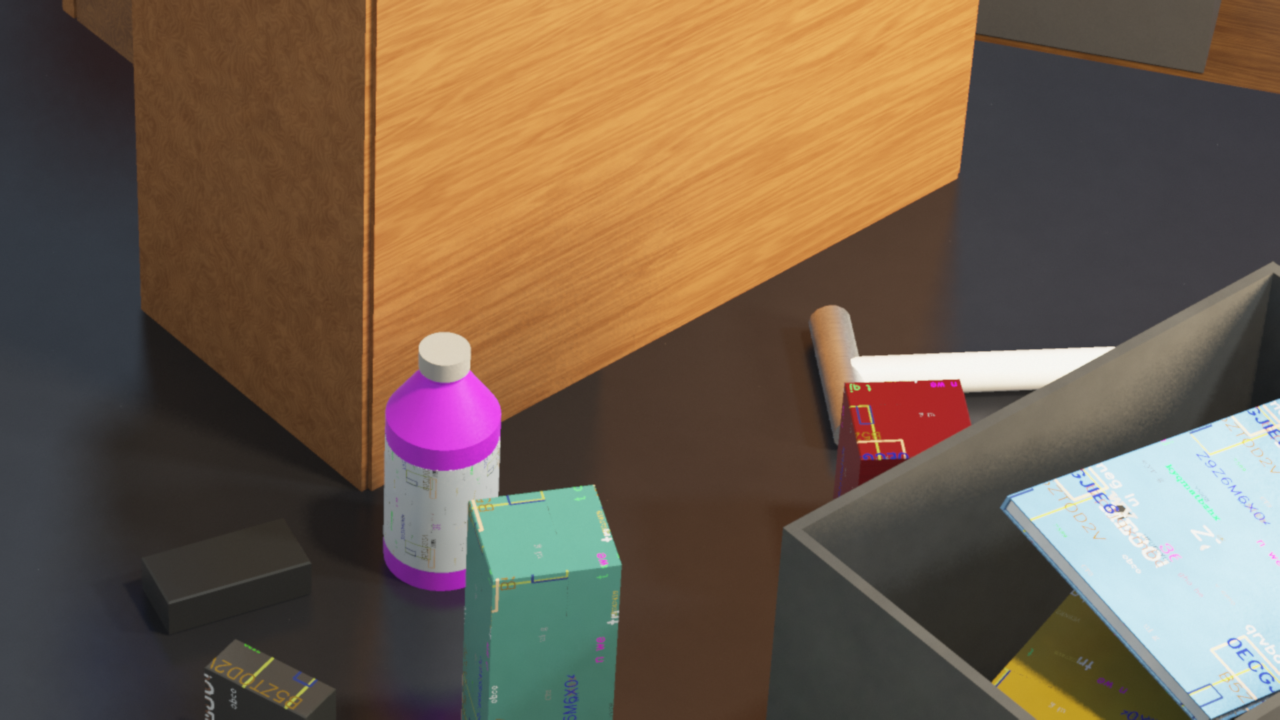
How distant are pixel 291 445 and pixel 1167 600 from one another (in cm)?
63.2

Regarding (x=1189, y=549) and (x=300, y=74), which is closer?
(x=1189, y=549)

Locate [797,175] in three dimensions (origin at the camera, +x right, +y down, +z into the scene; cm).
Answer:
(10.1, -11.8, 297.5)

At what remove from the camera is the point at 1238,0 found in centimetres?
441.4

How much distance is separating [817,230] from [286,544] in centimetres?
46.2

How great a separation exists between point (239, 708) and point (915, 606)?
38.5cm

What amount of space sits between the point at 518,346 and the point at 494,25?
258 millimetres

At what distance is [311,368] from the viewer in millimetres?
2823

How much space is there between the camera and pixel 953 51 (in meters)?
3.023

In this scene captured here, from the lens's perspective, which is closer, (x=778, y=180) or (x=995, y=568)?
(x=995, y=568)

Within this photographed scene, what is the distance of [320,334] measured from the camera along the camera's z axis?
2.797 m

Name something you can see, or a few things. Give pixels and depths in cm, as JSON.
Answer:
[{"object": "bottle", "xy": [437, 464], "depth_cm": 270.9}]

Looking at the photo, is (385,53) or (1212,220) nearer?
(385,53)

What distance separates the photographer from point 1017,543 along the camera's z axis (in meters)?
2.661

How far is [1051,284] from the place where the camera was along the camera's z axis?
3023 mm

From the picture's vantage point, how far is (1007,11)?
4324 mm

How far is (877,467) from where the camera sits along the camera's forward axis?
8.863 feet

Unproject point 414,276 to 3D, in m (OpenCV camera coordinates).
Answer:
(-0.134, -0.050, 2.757)
